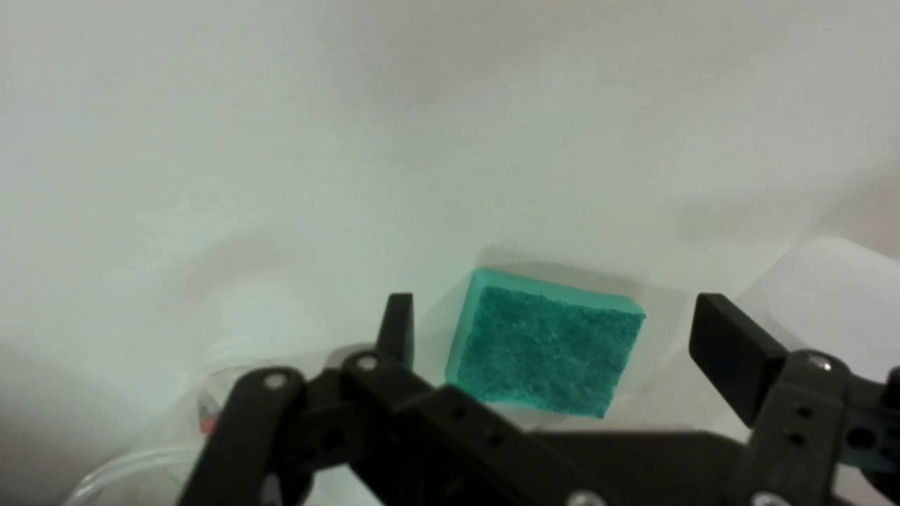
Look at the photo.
Query: Can you estimate how wide the teal-green rectangular sponge at pixel x=545, y=336 actually is?
Result: 8.0 cm.
Query: how far away is the teal-green rectangular sponge at pixel x=545, y=336 from the camera in this shot
Result: 23.3 cm.
